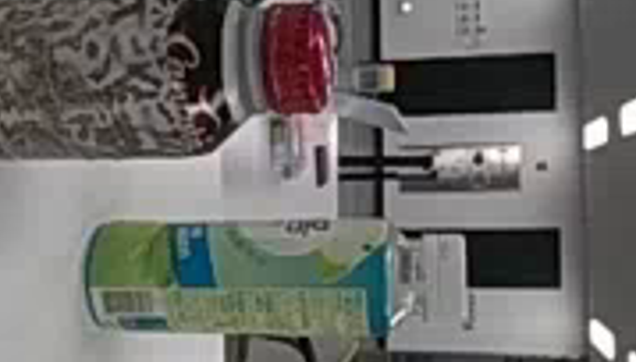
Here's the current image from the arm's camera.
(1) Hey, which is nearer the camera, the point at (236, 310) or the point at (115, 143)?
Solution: the point at (115, 143)
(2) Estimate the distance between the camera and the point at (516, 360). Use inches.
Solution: 266.7 inches
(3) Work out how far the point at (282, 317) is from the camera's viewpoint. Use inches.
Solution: 13.7 inches
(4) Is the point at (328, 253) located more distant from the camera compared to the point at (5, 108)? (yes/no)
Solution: yes
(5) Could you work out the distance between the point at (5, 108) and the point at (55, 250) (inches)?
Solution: 4.0 inches
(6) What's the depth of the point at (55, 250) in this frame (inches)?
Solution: 13.1 inches
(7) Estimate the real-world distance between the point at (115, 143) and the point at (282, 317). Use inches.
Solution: 5.1 inches
